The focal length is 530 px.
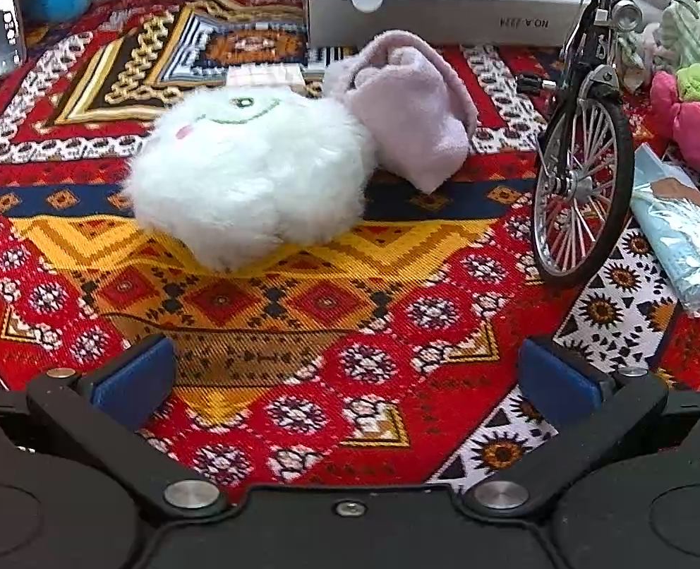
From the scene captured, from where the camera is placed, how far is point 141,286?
17.2cm

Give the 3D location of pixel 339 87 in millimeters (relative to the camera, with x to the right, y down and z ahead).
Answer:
(-5, -81, 207)

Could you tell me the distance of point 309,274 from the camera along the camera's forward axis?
180 millimetres

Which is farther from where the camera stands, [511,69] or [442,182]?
[511,69]

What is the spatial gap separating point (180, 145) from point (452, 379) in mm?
118

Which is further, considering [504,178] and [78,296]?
[504,178]

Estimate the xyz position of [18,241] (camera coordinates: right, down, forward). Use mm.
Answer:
(-138, -14, 189)

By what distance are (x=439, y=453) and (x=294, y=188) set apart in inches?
3.86

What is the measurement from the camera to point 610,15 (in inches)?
5.31

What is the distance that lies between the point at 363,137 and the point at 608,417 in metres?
0.14

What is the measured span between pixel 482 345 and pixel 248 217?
8.5 centimetres

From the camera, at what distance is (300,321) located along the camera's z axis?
16.7cm

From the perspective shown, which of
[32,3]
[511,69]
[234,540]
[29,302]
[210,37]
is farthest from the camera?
[32,3]

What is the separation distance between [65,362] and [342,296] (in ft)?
0.31

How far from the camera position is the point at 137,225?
19.5 centimetres

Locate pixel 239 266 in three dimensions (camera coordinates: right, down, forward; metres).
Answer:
(-0.038, -0.006, 0.178)

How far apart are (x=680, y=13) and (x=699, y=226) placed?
166 millimetres

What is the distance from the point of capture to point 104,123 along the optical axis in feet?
0.83

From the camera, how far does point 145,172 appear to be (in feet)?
0.55

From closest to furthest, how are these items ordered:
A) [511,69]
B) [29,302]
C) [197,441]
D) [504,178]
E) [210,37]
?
[197,441] → [29,302] → [504,178] → [511,69] → [210,37]

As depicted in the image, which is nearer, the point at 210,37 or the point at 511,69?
the point at 511,69

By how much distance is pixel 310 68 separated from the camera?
11.58 inches

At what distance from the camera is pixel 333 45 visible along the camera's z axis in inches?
12.34
